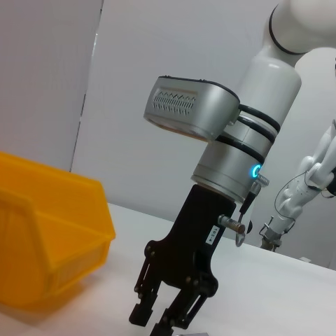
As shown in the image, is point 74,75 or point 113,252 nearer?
point 113,252

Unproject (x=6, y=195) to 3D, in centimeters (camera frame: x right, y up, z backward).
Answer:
(-15.3, -2.6, -41.1)

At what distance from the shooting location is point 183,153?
35.08 inches

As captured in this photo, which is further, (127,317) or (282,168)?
(282,168)

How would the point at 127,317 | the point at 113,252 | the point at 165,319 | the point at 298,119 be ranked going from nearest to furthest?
the point at 165,319 < the point at 127,317 < the point at 113,252 < the point at 298,119

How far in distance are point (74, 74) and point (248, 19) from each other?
355mm

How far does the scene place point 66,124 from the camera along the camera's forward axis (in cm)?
87.0

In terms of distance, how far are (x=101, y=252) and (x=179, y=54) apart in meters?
0.495

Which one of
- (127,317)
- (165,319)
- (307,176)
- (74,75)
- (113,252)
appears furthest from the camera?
(307,176)

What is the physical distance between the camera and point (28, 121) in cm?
73.6

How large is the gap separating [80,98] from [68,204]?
416mm

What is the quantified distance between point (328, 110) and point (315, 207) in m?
0.560

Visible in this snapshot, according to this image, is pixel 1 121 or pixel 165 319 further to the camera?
pixel 1 121

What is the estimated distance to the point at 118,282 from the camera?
21.45 inches

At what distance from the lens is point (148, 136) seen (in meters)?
0.901

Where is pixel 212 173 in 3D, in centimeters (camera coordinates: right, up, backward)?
(4.2, -0.5, -40.6)

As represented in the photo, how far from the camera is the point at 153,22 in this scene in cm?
86.7

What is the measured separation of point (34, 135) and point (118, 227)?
22.3 cm

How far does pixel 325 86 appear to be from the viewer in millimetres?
2375

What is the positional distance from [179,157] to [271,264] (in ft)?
0.945

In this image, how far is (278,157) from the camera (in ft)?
8.167

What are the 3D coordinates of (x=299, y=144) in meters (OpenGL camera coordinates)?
(0.754, 0.135, -2.454)

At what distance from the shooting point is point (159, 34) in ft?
2.849
